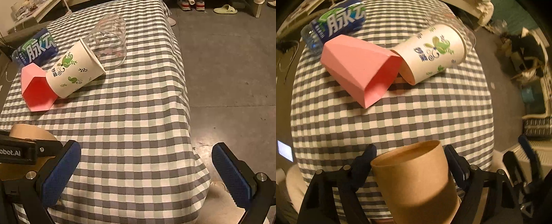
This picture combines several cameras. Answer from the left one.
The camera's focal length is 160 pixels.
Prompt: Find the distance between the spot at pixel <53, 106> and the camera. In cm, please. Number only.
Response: 24.6

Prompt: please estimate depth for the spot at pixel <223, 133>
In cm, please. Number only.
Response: 66.1

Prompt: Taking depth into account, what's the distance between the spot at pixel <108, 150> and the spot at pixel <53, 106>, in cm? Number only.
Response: 13.5

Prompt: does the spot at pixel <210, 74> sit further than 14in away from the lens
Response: yes

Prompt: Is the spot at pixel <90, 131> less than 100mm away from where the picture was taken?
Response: no

